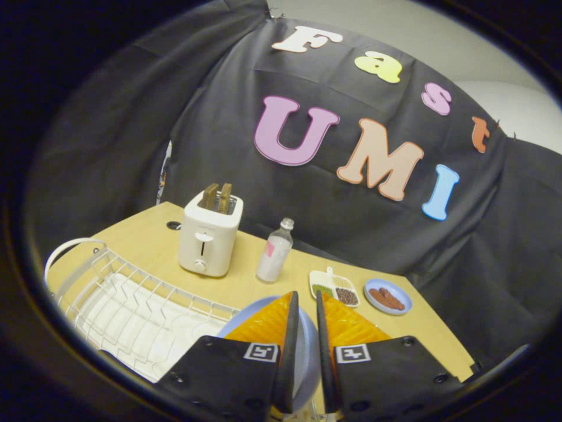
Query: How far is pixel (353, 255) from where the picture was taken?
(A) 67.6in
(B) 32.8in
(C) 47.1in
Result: B
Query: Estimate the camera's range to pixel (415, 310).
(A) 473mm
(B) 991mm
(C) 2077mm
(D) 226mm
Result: A
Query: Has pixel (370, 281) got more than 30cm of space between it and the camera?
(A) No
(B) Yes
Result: B
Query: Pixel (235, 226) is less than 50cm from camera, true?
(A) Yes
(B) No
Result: A
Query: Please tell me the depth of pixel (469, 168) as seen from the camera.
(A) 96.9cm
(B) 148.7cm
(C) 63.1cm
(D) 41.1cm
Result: C
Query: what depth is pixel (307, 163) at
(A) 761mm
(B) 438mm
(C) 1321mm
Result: A
